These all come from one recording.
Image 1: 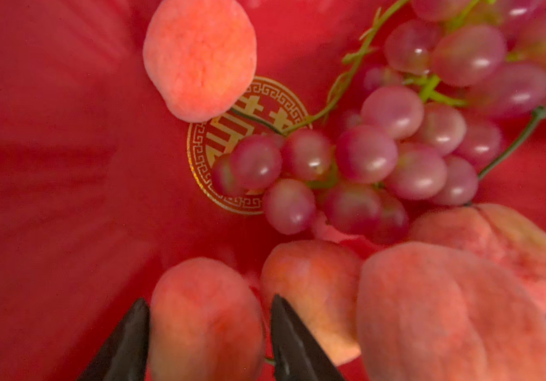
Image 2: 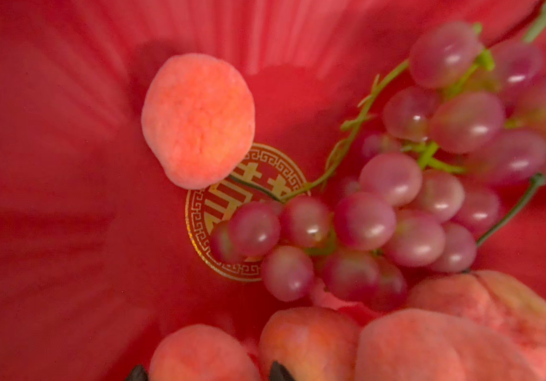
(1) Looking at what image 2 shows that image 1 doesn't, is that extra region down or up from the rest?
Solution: up
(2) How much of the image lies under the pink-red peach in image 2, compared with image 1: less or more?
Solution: less
